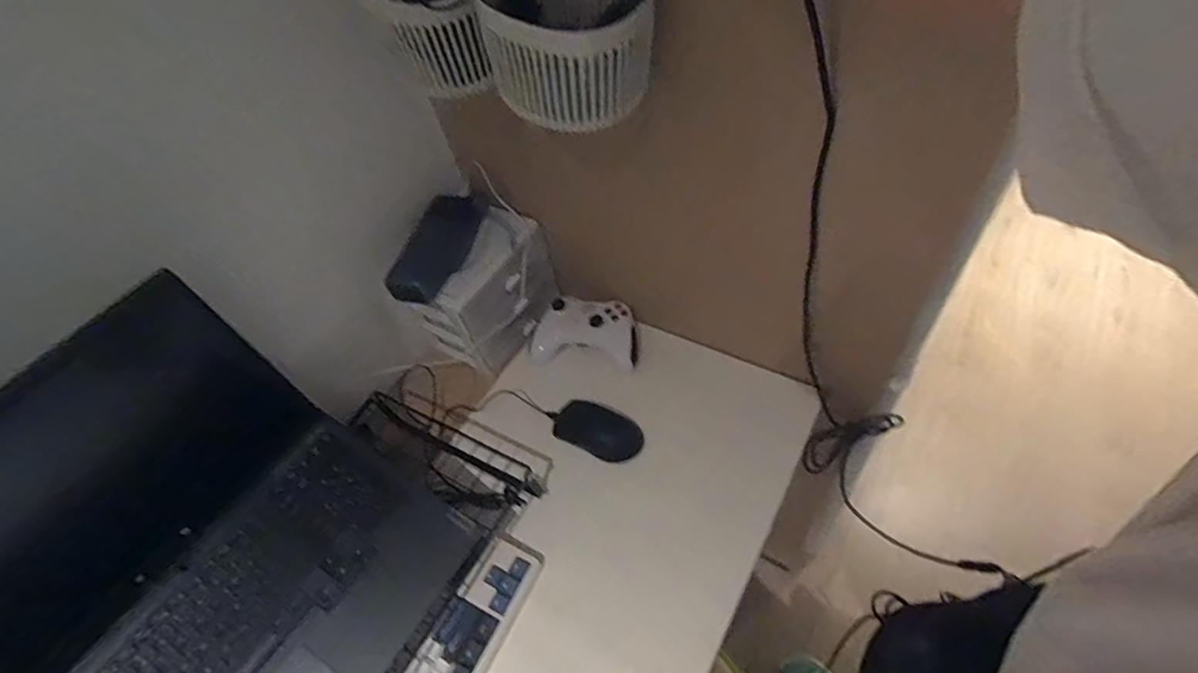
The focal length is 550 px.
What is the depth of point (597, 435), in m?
0.679
